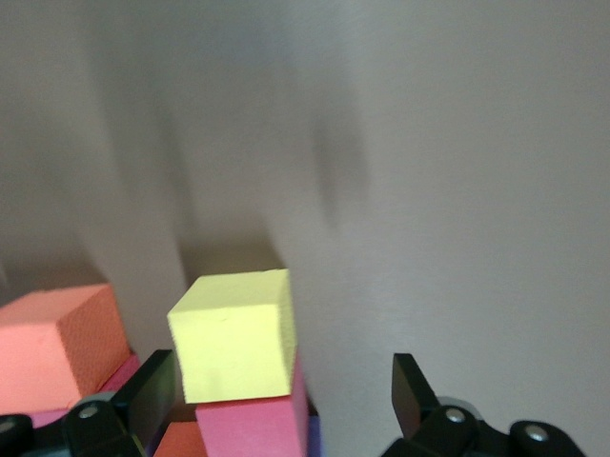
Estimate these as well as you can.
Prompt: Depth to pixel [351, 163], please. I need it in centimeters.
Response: Roughly 24.2 centimeters from the viewpoint.

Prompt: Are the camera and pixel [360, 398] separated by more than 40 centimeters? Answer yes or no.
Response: No.

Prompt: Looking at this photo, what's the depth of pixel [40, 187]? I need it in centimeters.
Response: Pixel [40, 187] sits about 25.1 centimeters away.

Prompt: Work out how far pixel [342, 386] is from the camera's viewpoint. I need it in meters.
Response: Roughly 0.282 meters from the viewpoint.

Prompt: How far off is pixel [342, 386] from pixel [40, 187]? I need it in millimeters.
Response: I'd say 259 millimeters.

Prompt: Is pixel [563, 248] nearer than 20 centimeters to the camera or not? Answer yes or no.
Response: No.

